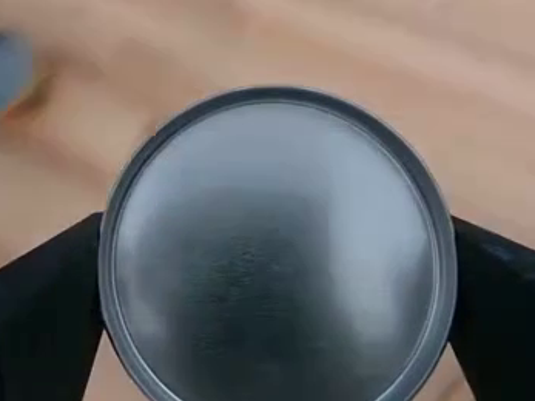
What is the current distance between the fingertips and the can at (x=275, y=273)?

1.0 cm

